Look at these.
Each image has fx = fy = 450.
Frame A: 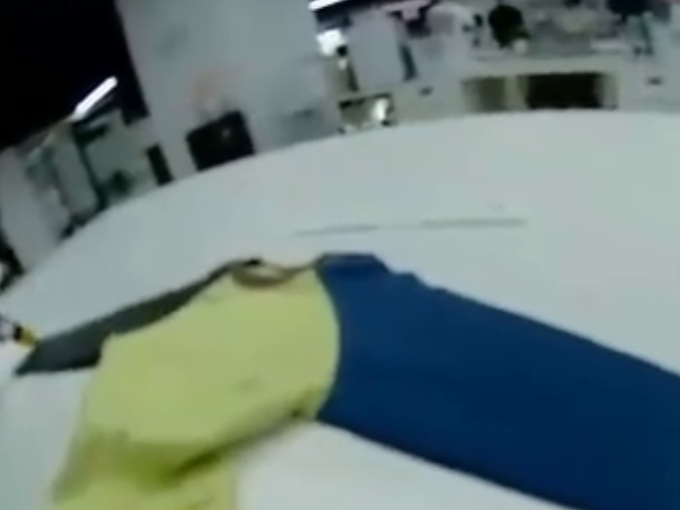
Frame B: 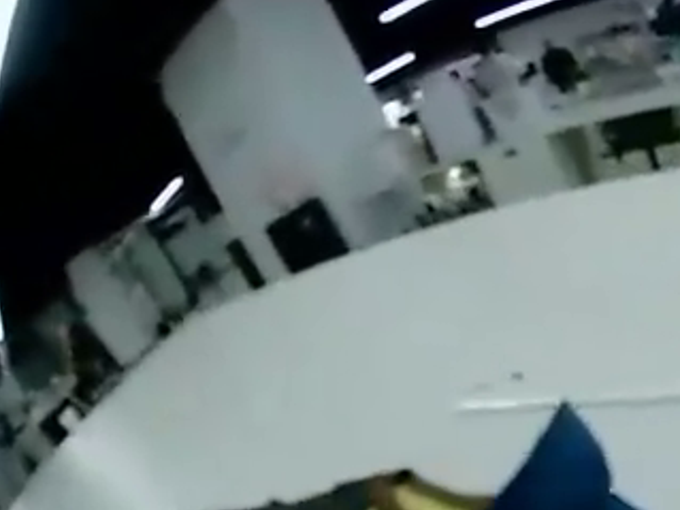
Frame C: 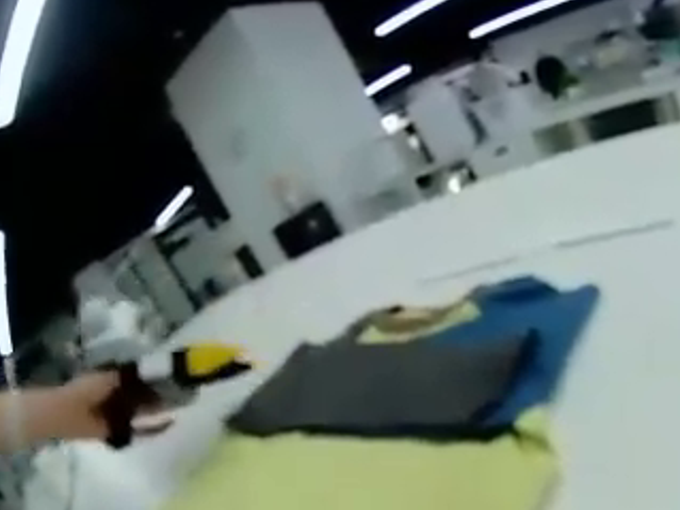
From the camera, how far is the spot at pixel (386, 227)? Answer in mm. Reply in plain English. The depth is 1130 millimeters.
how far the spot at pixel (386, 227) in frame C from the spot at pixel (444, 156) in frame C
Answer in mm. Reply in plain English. Roughly 1556 millimeters in a straight line.
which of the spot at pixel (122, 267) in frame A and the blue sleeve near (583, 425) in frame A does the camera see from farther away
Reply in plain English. I'd go with the spot at pixel (122, 267) in frame A.
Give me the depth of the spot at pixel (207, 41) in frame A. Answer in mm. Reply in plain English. The spot at pixel (207, 41) in frame A sits about 2713 millimeters away.
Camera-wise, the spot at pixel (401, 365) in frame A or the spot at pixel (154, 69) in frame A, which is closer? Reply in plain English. That would be the spot at pixel (401, 365) in frame A.
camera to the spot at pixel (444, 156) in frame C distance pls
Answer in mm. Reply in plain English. About 2523 millimeters from the camera.
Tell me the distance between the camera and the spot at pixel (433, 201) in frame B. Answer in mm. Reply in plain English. The spot at pixel (433, 201) in frame B sits about 3136 millimeters away.
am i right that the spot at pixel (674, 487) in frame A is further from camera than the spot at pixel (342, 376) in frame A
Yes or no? no
